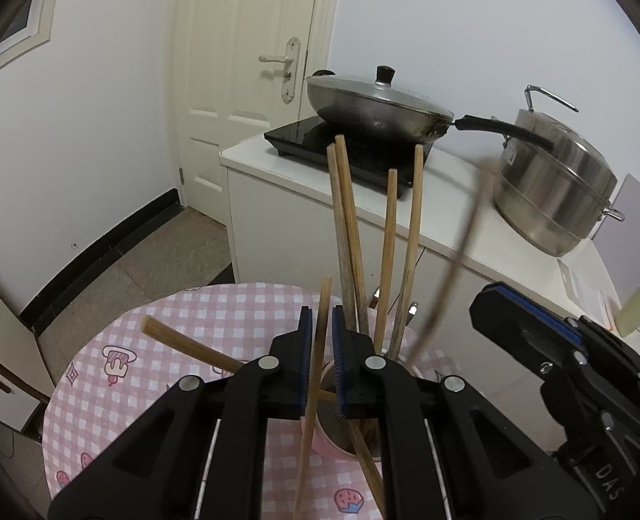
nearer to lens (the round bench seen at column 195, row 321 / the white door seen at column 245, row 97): round bench
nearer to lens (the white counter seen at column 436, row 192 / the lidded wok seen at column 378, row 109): lidded wok
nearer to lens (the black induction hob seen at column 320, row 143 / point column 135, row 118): black induction hob seen at column 320, row 143
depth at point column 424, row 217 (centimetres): 36.7
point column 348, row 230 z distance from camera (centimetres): 13.8
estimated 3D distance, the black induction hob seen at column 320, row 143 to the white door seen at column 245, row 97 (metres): 0.692
